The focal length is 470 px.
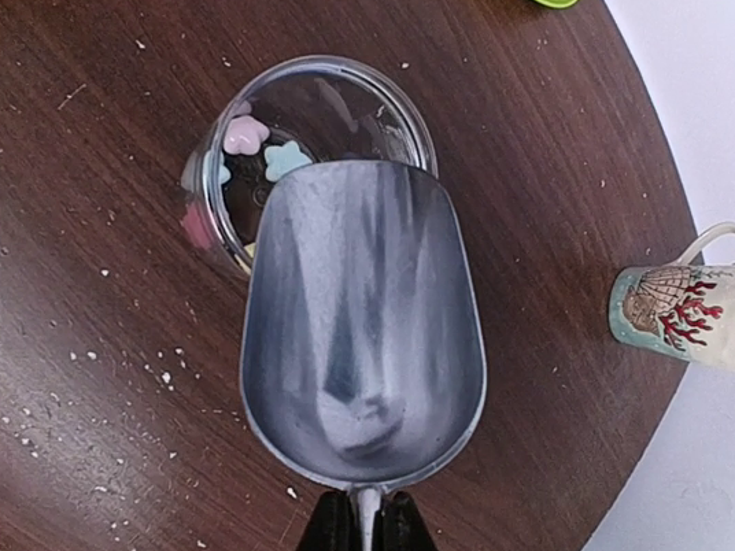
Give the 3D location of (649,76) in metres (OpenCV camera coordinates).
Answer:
(0.319, -0.222, 0.425)

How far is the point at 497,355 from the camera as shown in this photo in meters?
0.328

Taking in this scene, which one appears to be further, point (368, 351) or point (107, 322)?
point (107, 322)

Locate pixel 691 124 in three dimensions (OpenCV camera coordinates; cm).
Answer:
(37.4, -17.1, 42.6)

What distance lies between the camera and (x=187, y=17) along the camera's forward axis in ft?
0.680

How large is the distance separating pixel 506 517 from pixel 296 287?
35.0 centimetres

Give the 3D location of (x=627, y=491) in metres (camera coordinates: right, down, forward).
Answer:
(0.344, 0.288, 0.506)

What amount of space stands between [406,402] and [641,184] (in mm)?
438

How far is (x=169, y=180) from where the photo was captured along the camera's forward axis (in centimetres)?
21.3

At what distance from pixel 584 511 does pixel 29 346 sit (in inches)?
20.19

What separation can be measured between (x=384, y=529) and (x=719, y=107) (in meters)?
0.540

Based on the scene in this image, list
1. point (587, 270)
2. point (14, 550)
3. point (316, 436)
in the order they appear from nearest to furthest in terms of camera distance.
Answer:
point (316, 436)
point (14, 550)
point (587, 270)

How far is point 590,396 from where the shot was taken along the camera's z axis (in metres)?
0.396

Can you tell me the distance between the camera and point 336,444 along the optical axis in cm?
9.6

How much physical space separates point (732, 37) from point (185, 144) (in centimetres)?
49.7

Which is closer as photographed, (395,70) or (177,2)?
(177,2)

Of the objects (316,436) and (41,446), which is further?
(41,446)

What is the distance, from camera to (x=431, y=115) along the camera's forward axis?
0.285 metres

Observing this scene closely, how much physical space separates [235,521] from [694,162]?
589 mm

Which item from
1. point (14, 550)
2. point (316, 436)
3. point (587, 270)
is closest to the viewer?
point (316, 436)

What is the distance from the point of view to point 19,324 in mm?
181

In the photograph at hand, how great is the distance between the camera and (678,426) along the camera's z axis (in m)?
0.524

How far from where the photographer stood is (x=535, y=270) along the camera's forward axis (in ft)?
1.122
